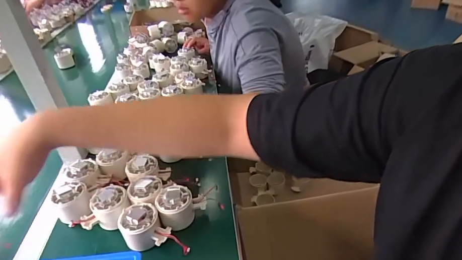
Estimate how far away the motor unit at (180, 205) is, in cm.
49.1
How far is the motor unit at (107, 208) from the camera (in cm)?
49.4
